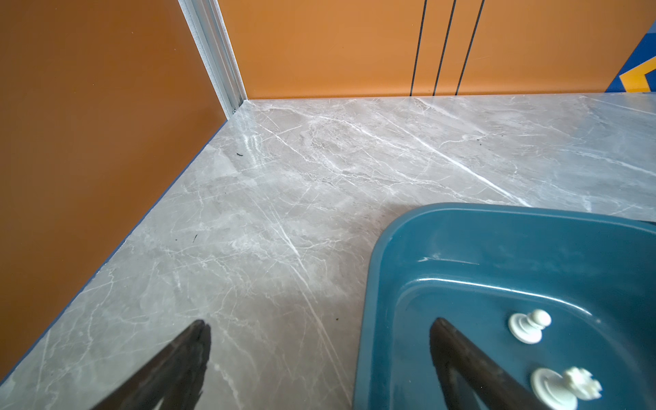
The axial distance from the jaws to the white pawn near (527,325) is 3.0 cm.
The Euclidean distance from the gripper fingertips to the blue tray near (470,263) is 12.1 cm.
The white pawn near (527,325) lies to the gripper's right.
